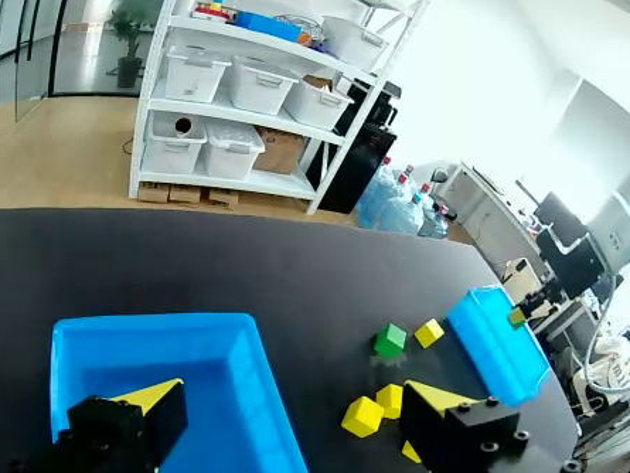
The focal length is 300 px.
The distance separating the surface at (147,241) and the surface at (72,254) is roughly ten centimetres.
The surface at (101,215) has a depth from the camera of thirty-three centimetres.
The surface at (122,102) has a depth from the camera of two hundred fourteen centimetres.
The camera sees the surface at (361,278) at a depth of forty-seven centimetres.
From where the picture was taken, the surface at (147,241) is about thirty-four centimetres away.
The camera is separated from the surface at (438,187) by two hundred eighty-five centimetres.
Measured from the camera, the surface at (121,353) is twenty centimetres away.
